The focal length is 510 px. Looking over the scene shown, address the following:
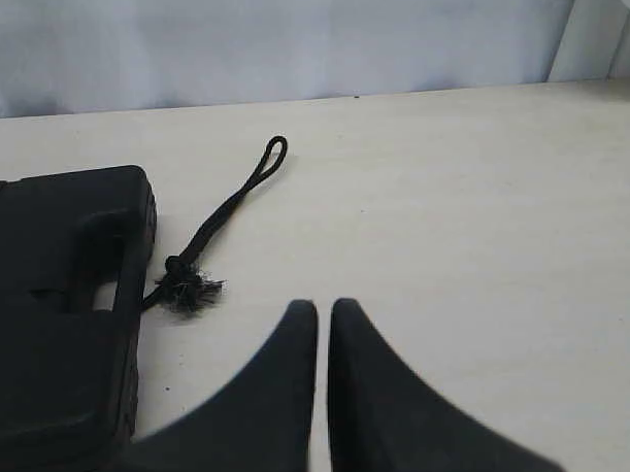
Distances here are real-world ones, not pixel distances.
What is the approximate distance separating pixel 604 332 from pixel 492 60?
0.449m

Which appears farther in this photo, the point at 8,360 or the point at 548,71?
the point at 548,71

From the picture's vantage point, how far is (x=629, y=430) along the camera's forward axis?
0.300m

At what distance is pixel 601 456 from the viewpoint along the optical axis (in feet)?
0.946

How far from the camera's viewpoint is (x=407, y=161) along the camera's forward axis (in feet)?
1.821

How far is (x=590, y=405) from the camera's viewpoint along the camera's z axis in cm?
31.3

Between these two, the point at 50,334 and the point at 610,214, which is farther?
the point at 610,214

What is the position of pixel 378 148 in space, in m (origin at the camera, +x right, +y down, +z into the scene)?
(0.073, -0.100, 0.580)

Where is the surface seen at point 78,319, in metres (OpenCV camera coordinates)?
(-0.133, 0.047, 0.289)

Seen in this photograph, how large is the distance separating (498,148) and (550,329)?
0.273m

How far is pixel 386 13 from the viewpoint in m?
0.629

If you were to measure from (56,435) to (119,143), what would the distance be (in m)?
0.422

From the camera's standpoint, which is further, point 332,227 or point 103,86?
point 103,86

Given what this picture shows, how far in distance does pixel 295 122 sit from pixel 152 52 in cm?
20.1

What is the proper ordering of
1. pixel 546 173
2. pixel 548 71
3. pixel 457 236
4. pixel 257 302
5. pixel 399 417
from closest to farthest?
1. pixel 399 417
2. pixel 257 302
3. pixel 457 236
4. pixel 546 173
5. pixel 548 71

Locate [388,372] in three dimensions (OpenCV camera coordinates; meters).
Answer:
(0.012, 0.022, 0.084)

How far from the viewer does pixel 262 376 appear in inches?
3.24

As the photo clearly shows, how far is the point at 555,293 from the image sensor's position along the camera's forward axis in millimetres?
390

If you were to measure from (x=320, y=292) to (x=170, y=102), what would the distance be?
16.46 inches

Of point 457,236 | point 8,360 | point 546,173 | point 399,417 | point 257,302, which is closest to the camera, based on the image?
point 399,417

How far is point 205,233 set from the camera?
437 millimetres

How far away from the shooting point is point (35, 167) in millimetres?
549

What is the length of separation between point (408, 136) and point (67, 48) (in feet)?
1.426
